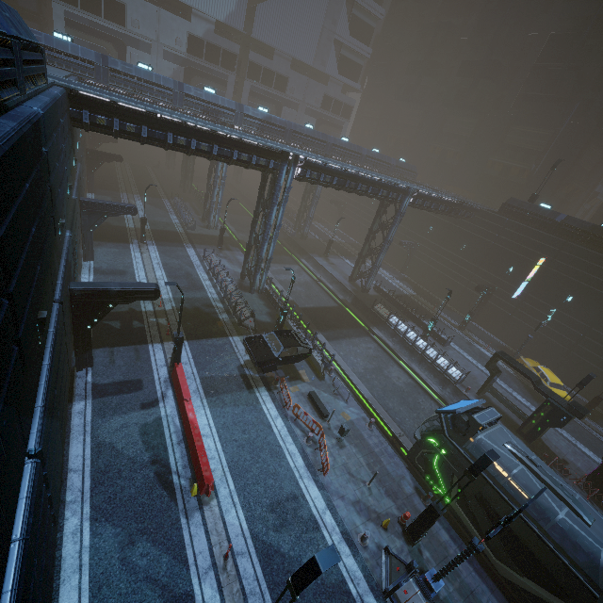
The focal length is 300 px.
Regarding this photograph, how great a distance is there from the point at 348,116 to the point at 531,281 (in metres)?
51.6

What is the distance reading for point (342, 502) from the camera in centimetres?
1358

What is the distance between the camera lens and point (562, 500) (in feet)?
38.1

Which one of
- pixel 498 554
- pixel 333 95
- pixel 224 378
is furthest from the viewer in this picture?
pixel 333 95

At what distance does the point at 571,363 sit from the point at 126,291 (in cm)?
3847

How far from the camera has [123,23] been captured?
1641 inches

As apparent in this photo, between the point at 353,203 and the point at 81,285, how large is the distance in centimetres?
4800

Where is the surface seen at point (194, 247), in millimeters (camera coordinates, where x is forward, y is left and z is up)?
(31875, 11306, 5728)

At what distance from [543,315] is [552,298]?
190 cm

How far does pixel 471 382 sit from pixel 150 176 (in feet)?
178

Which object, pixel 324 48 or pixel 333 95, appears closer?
pixel 324 48

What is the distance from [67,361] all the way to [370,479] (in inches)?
572

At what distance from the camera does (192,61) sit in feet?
155

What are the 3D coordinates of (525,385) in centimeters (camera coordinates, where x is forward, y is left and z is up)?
(2734, -2029, -765)

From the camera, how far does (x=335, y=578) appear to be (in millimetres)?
11125

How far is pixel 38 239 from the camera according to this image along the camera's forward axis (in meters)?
6.92

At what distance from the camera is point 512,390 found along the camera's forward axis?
2598 centimetres

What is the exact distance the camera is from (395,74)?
209 ft

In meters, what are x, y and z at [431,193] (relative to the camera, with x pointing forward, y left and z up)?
(30.47, -13.09, 10.90)

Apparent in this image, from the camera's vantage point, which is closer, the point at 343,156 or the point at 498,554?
the point at 498,554

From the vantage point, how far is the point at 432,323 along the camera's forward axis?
28.4m

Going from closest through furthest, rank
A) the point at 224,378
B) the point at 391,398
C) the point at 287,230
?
1. the point at 224,378
2. the point at 391,398
3. the point at 287,230

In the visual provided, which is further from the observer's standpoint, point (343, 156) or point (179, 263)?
point (343, 156)
